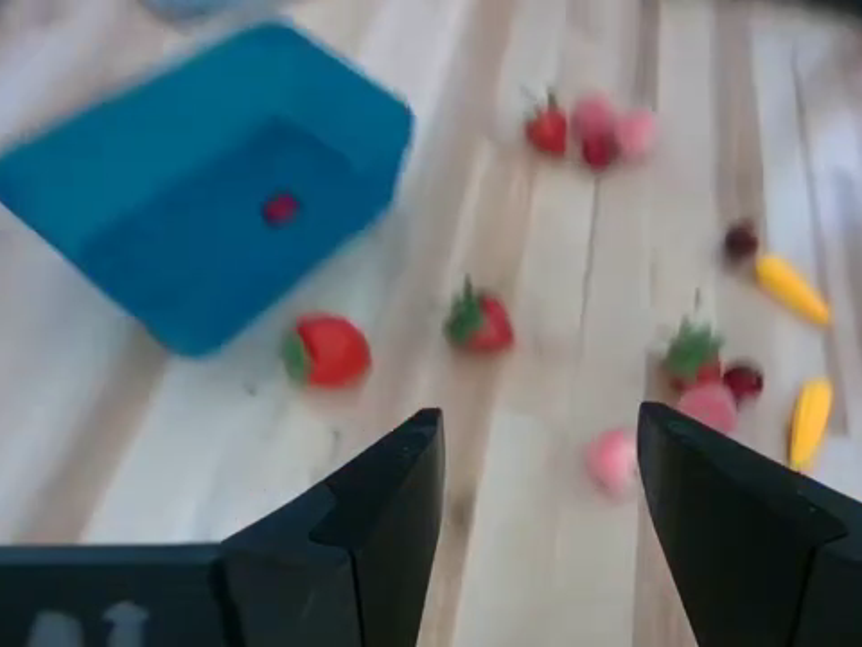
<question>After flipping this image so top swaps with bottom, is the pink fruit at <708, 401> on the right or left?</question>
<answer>Right.</answer>
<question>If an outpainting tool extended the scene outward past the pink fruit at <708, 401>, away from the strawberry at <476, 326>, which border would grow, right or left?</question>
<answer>Right.</answer>
